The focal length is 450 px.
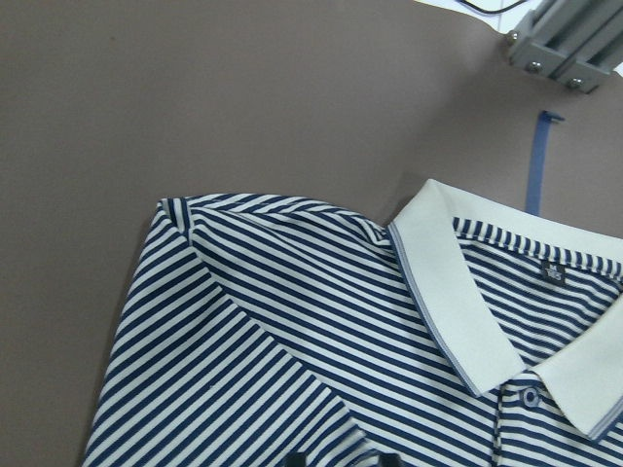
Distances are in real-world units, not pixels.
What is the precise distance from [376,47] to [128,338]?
0.772ft

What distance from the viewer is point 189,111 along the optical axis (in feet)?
0.854

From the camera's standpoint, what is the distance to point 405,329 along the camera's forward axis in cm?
24.1

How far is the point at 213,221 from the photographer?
0.771ft

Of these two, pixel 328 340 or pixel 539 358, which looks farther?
pixel 539 358

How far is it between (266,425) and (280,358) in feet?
0.102

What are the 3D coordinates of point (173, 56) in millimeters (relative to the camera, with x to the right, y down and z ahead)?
(-83, -107, 270)

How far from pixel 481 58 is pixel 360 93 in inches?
3.89

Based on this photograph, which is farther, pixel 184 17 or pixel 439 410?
pixel 184 17

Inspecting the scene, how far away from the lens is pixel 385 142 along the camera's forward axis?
10.98 inches

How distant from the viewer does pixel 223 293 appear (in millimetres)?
228

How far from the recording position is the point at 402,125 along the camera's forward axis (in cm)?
28.5

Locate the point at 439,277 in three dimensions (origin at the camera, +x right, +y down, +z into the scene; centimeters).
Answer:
(7.1, 2.3, 25.3)

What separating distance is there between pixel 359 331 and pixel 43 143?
19.3 centimetres

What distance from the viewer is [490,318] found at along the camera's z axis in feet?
0.823

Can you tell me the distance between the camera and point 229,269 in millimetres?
232

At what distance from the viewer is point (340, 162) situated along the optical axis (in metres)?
0.268

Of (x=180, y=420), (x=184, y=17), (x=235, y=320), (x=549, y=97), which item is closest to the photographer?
(x=180, y=420)

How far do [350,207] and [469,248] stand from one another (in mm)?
74

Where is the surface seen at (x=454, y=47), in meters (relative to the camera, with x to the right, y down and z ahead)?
(0.099, -0.132, 0.316)

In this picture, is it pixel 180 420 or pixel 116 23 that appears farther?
pixel 116 23

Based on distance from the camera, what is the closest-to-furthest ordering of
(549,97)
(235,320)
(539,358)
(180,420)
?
(180,420) → (235,320) → (539,358) → (549,97)

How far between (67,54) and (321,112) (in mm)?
149
